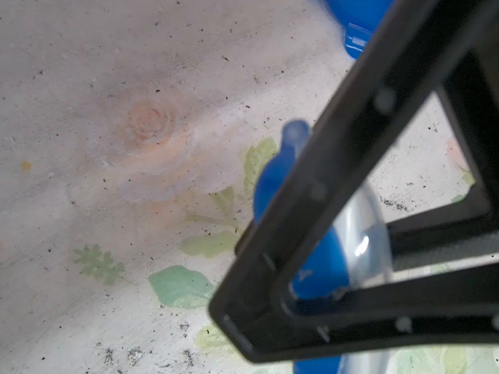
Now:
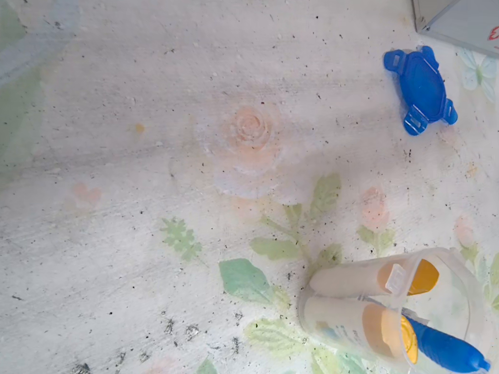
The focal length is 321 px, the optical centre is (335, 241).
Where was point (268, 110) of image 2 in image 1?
[165, 96]
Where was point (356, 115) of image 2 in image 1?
[279, 62]
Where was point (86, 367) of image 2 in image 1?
out of view
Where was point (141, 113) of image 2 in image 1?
[24, 150]
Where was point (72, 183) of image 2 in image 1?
out of view
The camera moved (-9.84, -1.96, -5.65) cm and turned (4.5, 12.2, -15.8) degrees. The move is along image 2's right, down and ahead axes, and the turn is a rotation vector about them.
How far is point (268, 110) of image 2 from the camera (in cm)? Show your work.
Same point in image 1: (165, 96)
Lens distortion: small, but non-square pixels can throw off triangulation
Depth by eye: about 30.2 cm
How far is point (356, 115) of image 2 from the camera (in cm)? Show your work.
Same point in image 1: (279, 62)
Lens distortion: small, but non-square pixels can throw off triangulation
Depth by eye: about 36.0 cm
